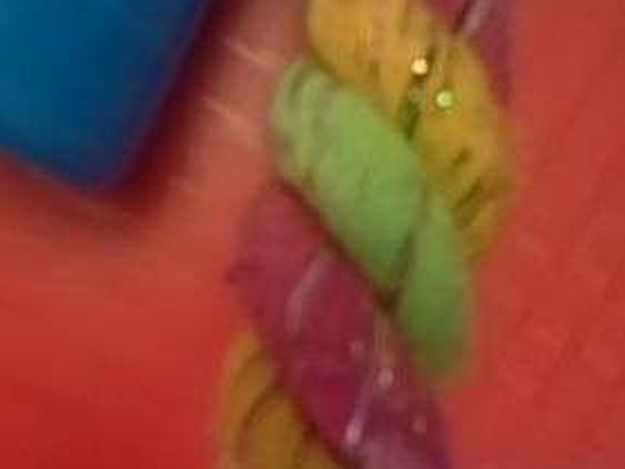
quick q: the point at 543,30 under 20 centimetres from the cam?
yes
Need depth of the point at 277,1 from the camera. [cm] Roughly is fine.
10 centimetres
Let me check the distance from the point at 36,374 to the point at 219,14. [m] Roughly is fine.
0.05 metres
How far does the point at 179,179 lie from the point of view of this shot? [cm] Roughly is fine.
10 centimetres
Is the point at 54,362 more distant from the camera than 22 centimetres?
no
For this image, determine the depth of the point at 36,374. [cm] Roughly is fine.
9 centimetres
